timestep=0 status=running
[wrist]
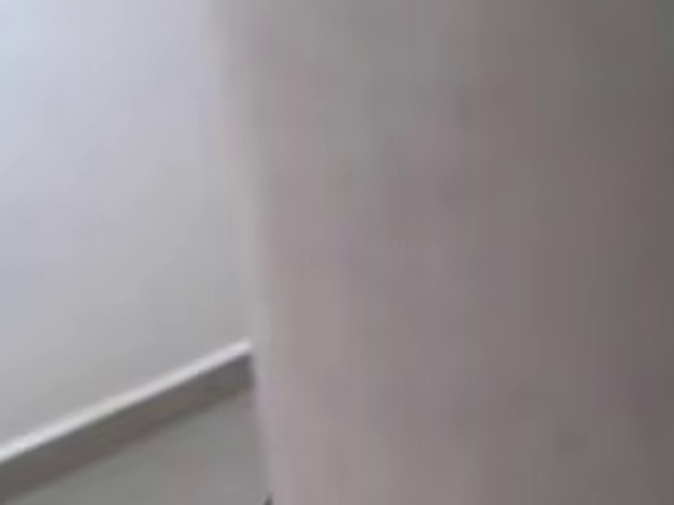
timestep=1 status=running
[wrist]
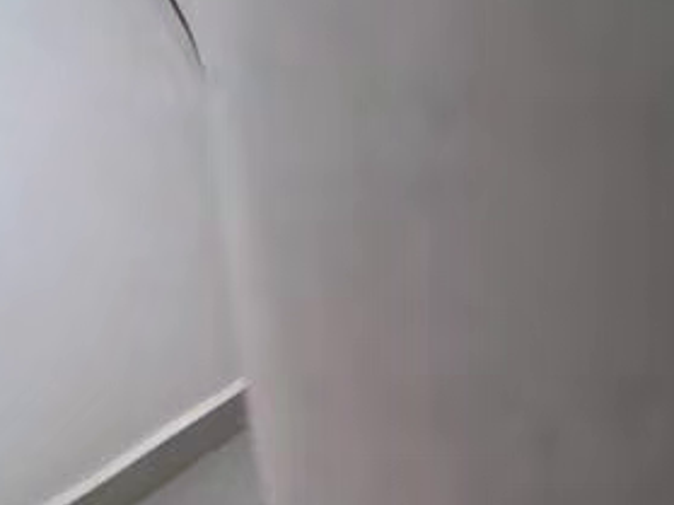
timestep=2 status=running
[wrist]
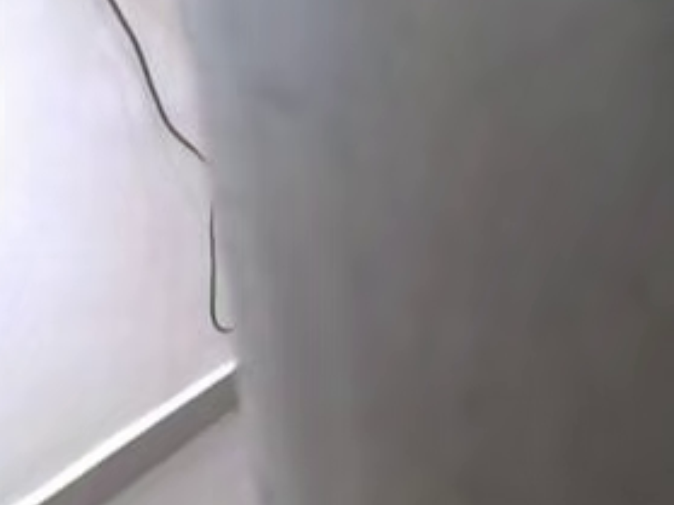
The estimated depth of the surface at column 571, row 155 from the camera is 5.7cm.
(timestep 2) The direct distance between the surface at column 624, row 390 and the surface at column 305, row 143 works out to 2.5cm.
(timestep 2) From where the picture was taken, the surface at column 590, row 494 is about 5.8cm away.
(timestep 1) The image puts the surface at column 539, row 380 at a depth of 5.7cm.
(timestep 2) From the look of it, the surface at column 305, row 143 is 6.3cm from the camera.
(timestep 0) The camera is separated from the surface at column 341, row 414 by 6.1cm.
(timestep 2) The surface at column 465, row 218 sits 5.9cm from the camera.
